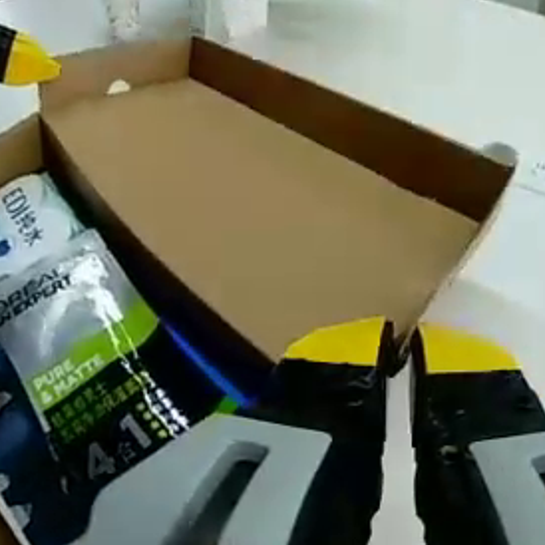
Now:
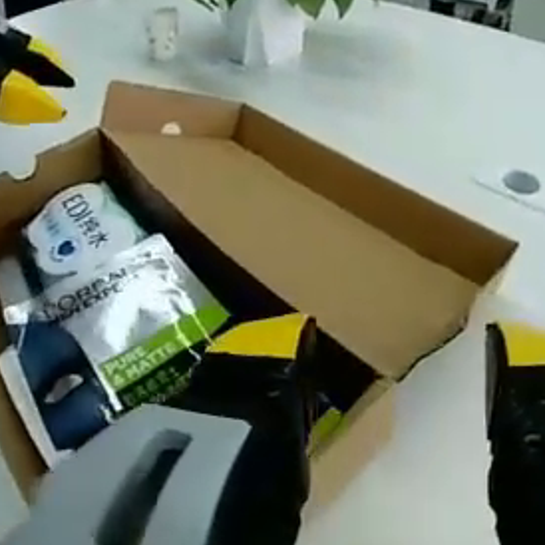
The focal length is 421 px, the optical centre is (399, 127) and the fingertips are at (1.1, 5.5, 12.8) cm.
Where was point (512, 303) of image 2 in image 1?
[475, 285]
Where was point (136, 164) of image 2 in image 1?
[68, 150]
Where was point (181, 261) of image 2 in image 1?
[113, 258]
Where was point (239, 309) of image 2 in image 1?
[166, 313]
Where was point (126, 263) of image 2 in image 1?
[58, 263]
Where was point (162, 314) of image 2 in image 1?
[91, 321]
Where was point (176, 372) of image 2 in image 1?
[103, 390]
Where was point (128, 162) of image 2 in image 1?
[61, 148]
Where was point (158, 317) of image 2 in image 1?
[86, 324]
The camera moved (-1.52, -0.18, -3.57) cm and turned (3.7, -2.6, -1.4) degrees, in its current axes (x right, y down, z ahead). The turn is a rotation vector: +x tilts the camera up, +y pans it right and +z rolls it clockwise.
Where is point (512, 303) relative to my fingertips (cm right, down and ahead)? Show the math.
In image 1: (475, 285)
Lens distortion: too large to triangulate
Estimated depth ~ 28.4 cm
Right of the camera ~ 8.3 cm
Down from the camera ~ 13.0 cm
Offset = (right, down, depth) - fingertips = (8.3, 13.0, 28.4) - (1.1, 5.5, 12.8) = (7.2, 7.5, 15.6) cm
Between the fingers? no
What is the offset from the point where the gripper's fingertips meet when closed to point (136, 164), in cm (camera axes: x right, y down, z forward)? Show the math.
In image 1: (68, 150)
Lens distortion: too large to triangulate
Estimated depth ~ 24.2 cm
Right of the camera ~ -17.7 cm
Down from the camera ~ 2.4 cm
Offset = (right, down, depth) - fingertips = (-17.7, 2.4, 24.2) - (1.1, 5.5, 12.8) = (-18.8, -3.1, 11.4) cm
Between the fingers? no
